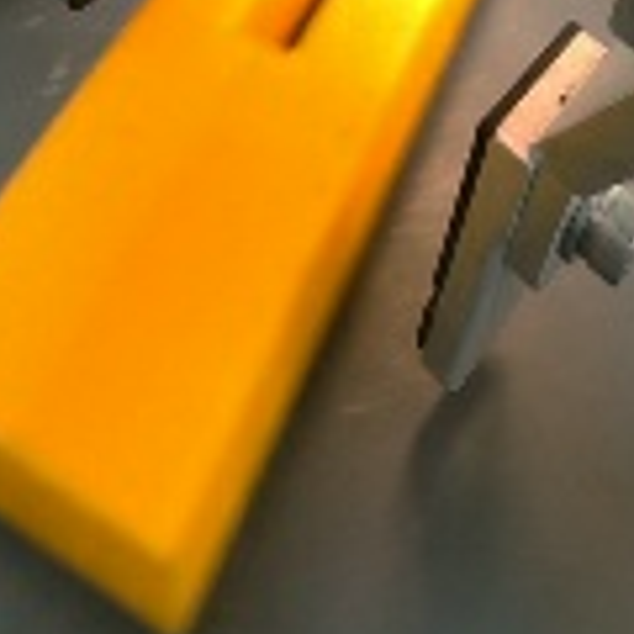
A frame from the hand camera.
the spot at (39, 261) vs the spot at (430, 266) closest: The spot at (39, 261).
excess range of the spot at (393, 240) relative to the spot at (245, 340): 37 mm.
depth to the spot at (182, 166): 135 mm.
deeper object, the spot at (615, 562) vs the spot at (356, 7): The spot at (356, 7).
